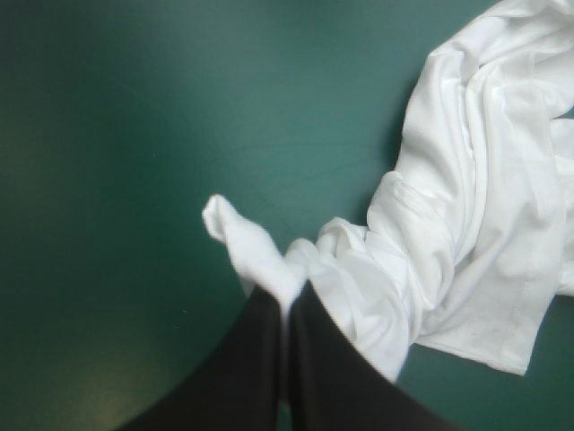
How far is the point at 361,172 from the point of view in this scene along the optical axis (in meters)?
0.371

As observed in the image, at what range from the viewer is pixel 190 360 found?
13.45 inches

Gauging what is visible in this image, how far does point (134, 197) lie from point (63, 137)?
0.266 feet

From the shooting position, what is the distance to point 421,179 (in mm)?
300

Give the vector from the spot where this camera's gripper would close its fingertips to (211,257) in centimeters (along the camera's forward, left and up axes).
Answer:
(23.6, 6.0, -2.0)

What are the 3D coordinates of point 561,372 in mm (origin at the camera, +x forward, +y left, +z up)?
(340, -211, -136)

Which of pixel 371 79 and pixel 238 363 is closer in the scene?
pixel 238 363

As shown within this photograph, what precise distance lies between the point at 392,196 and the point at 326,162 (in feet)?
0.303

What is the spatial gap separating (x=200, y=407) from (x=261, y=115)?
33.3 cm

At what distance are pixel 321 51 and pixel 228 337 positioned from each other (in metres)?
0.345

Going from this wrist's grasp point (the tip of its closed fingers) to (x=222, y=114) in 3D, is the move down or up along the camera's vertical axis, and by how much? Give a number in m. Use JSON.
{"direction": "up", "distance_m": 0.099}

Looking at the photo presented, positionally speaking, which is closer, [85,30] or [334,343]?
[334,343]

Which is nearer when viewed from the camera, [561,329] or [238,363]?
[238,363]

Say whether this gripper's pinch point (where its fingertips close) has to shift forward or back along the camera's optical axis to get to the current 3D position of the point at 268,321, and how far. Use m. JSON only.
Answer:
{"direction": "back", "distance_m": 0.028}

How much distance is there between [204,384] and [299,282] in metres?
0.047

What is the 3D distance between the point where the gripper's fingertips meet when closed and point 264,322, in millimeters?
30

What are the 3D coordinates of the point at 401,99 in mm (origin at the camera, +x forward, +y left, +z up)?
(384, -102, 81)

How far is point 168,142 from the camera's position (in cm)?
37.7

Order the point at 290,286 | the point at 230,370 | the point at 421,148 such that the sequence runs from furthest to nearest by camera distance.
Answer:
the point at 421,148 → the point at 290,286 → the point at 230,370

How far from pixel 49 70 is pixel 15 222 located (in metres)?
0.134

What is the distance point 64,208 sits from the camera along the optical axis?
366mm

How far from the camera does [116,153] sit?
0.375 metres

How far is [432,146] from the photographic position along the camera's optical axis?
0.296 meters

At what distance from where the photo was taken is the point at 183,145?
37.6cm

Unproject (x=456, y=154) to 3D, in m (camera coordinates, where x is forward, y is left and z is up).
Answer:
(0.292, -0.114, 0.025)

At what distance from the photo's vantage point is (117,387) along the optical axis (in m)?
0.339

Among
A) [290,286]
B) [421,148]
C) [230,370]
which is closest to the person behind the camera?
[230,370]
